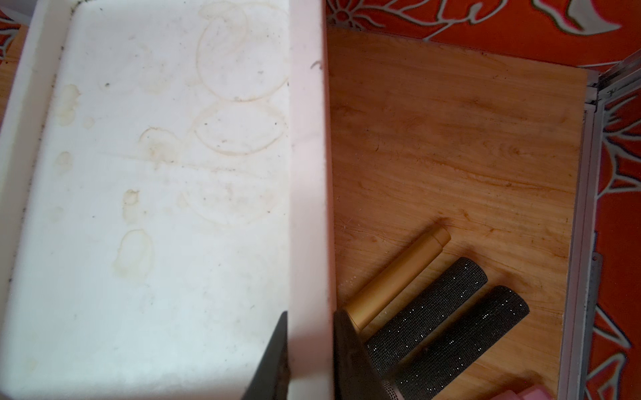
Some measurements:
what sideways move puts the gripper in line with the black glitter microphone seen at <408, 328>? right: 12.4 centimeters
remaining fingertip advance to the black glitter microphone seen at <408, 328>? 13.5 centimeters
